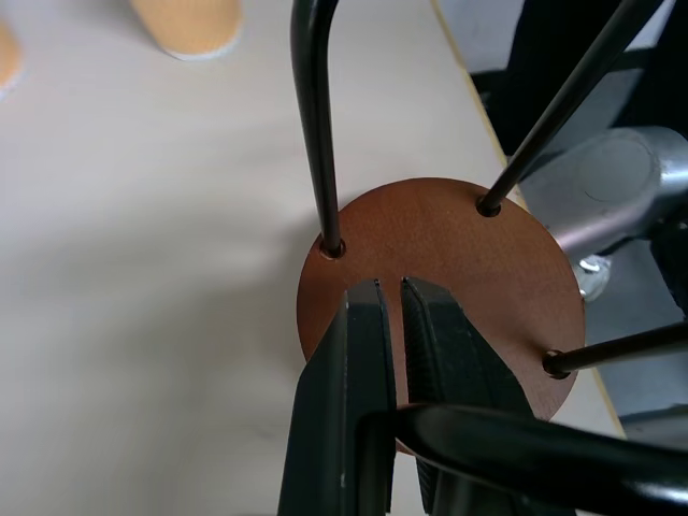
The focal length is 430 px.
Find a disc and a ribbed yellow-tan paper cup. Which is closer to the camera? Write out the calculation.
Disc: pixel (419, 228), depth ≈ 15.9 cm
Ribbed yellow-tan paper cup: pixel (191, 29), depth ≈ 23.6 cm
Compare the depths: 15.9 < 23.6
Closer to the camera: disc
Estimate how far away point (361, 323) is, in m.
0.075
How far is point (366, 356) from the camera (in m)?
0.068
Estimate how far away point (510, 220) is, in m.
0.159
